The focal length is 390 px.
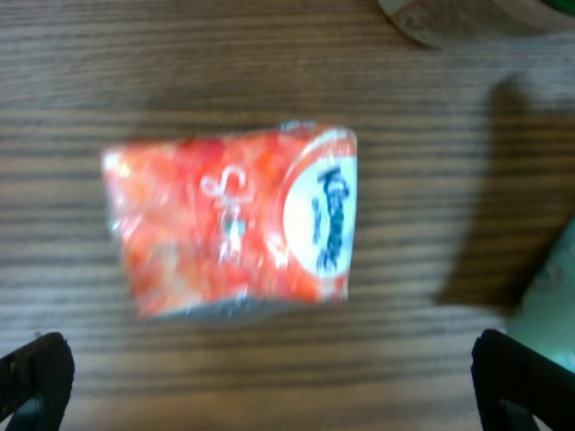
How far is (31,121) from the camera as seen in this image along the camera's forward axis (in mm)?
122

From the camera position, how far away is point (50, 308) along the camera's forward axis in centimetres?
14.3

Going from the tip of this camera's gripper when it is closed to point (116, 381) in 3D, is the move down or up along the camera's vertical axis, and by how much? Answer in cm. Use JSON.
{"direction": "down", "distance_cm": 3.5}

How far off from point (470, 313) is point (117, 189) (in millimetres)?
154

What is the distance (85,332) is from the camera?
0.148 metres

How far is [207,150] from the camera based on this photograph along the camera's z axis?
0.351 feet

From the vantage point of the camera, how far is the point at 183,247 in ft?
0.380

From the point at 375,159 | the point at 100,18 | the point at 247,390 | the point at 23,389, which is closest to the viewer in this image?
the point at 23,389

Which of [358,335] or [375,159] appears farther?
[358,335]

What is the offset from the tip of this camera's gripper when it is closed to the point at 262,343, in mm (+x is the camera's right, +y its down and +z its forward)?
(-6, 20, 68)

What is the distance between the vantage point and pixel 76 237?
136mm

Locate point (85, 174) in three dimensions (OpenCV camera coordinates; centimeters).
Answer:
(-6.9, -1.4, 13.0)

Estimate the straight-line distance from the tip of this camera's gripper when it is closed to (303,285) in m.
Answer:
0.028

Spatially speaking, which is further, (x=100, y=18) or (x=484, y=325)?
(x=484, y=325)

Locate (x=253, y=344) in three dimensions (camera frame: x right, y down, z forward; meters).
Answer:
(-0.014, 0.054, 0.162)

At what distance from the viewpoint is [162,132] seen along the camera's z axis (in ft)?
0.425

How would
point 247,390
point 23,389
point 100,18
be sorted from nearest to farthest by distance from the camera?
1. point 23,389
2. point 100,18
3. point 247,390

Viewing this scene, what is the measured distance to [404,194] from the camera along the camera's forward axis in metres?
0.152

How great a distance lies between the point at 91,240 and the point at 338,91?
0.102 m

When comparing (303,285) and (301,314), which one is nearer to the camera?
(303,285)

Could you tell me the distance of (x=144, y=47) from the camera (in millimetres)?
121

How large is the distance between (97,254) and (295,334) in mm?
85

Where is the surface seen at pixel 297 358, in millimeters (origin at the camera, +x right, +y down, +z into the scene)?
(4, 62, 168)

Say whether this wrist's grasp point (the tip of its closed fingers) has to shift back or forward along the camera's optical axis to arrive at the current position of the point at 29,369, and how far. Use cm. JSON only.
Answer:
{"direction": "back", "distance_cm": 1.9}

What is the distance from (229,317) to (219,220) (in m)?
0.060

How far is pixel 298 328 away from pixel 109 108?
11.1 cm

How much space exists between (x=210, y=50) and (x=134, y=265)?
72mm
